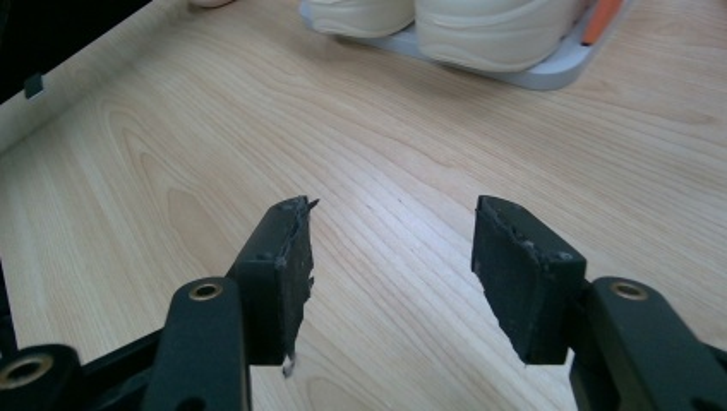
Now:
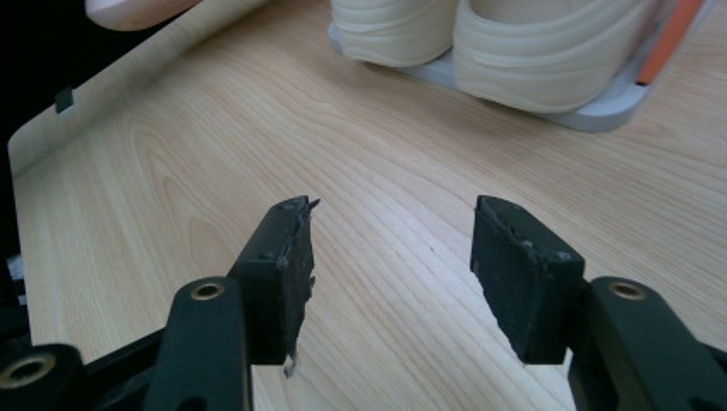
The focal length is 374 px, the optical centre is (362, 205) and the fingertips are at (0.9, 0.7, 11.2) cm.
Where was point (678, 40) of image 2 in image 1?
[617, 4]
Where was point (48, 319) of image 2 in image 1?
[28, 291]
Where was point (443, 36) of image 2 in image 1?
[406, 7]
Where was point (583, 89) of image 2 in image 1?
[534, 48]
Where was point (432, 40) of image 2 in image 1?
[397, 11]
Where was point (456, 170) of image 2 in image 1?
[422, 130]
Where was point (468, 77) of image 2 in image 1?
[430, 41]
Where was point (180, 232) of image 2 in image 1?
[159, 201]
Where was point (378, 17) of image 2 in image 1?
out of view
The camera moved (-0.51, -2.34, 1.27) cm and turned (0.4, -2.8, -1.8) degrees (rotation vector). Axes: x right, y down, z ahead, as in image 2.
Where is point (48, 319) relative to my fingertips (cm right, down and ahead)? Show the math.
In image 1: (28, 291)
Lens distortion: small
With the camera's turn undone = (28, 291) rotated by (-0.4, 2.8, 1.8) degrees = (57, 280)
Shift in y = 280 - 319 = -39 px
Pixels from centre = 280 - 205 = 75 px
Depth = (focal length * move down - pixels from centre * move ahead) / shift = (374 * (-2.34) - 75 * 1.27) / (-39) = (-875.16 - 95.25) / (-39) = -970.41 / (-39) = 24.9 cm
Right of the camera ≈ -21.1 cm
Down from the camera ≈ 7.7 cm
Offset = (right, down, depth) - fingertips = (-21.1, 7.7, 24.9) - (0.9, 0.7, 11.2) = (-22.0, 7.0, 13.7) cm
If I closed now, would that point be between the fingertips? no
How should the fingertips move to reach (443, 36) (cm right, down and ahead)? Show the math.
In image 1: (406, 7)
Lens distortion: small
With the camera's turn undone = (406, 7) rotated by (-0.4, 2.8, 1.8) degrees = (431, 11)
Shift in y = 11 - 36 = -25 px
Pixels from centre = 11 - 205 = -194 px
Depth = (focal length * move down - pixels from centre * move ahead) / shift = (374 * (-2.34) - (-194) * 1.27) / (-25) = (-875.16 - (-246.38)) / (-25) = -628.78 / (-25) = 25.2 cm
Right of the camera = (x - centre x) * depth / focal length = (443 - 362) * 25.2 / 374 = 5.5 cm
Down from the camera = (y - centre y) * depth / focal length = (36 - 205) * 25.2 / 374 = -11.4 cm
Offset = (right, down, depth) - fingertips = (5.5, -11.4, 25.2) - (0.9, 0.7, 11.2) = (4.6, -12.1, 14.0) cm
If I closed now, would that point be between the fingertips? no
